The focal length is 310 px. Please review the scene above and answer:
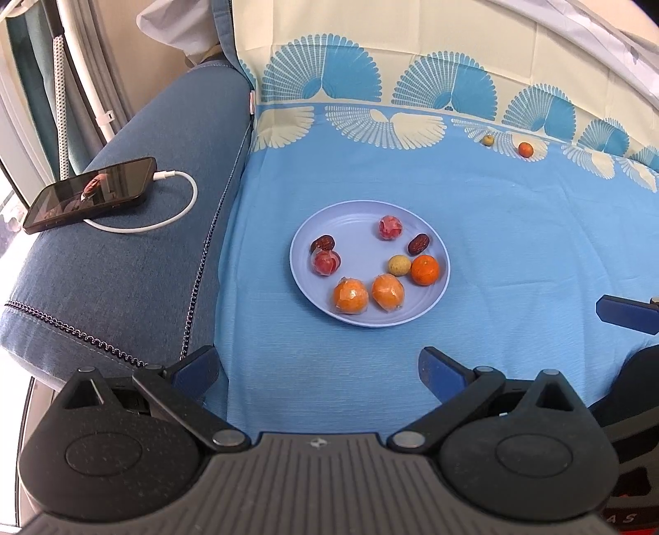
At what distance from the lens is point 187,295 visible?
0.981ft

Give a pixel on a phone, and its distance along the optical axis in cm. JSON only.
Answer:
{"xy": [90, 194], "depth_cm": 23.6}

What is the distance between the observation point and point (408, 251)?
39.4cm

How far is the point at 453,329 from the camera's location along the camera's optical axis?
0.330 metres

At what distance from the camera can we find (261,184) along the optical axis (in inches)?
19.50

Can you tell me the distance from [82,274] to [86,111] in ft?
2.227

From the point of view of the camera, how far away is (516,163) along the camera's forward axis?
535mm

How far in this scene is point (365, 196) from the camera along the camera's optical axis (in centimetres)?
47.7

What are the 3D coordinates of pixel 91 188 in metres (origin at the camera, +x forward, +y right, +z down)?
(0.242, -0.237, -0.089)

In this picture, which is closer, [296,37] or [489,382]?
[489,382]

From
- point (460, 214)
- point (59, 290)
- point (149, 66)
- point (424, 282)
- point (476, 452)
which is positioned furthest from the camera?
point (149, 66)

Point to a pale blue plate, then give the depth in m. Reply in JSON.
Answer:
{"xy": [358, 318], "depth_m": 0.341}

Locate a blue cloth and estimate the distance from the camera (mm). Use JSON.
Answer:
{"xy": [515, 230], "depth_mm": 424}

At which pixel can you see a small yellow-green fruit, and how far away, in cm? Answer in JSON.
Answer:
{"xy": [398, 264], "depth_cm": 36.5}

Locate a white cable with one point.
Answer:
[194, 195]

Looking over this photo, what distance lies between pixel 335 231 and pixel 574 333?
1.228 ft

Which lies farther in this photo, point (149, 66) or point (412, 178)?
point (149, 66)

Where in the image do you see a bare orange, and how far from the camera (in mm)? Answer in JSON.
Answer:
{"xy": [424, 269], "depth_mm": 354}

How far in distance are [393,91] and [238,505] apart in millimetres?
739

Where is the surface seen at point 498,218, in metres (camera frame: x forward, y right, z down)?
(0.441, 0.293, -0.093)

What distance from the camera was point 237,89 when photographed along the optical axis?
516 millimetres

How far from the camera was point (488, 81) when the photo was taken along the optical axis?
21.53 inches

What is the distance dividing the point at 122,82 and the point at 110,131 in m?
0.289
